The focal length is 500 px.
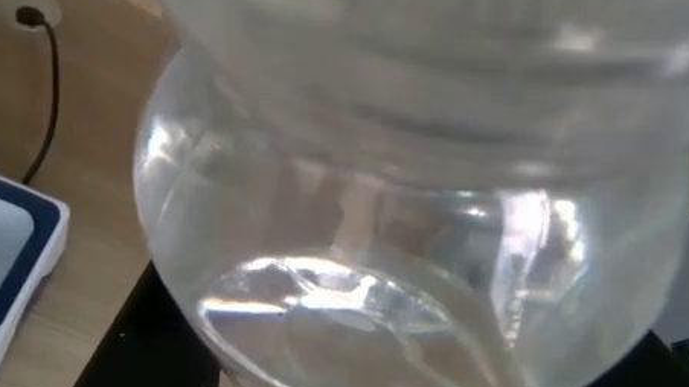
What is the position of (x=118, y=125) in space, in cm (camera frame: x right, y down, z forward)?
(-21.7, -6.5, 46.1)

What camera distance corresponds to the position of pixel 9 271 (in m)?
0.30

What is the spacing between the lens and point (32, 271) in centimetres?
31.5

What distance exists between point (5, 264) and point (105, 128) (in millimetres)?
185

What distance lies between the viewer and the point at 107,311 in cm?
37.3

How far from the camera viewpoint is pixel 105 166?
43.3cm

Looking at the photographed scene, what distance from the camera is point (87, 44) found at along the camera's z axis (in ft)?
1.60

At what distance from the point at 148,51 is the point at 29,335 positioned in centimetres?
31.1

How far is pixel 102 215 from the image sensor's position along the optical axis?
40.8 cm

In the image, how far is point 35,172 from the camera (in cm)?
39.1

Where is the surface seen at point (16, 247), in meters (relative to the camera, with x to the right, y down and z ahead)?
(-0.218, 0.036, 0.310)

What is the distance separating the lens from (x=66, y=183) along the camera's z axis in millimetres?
403

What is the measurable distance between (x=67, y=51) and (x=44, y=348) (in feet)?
0.95

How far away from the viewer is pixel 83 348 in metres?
0.35

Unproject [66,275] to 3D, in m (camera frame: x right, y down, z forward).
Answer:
(-0.217, 0.064, 0.368)
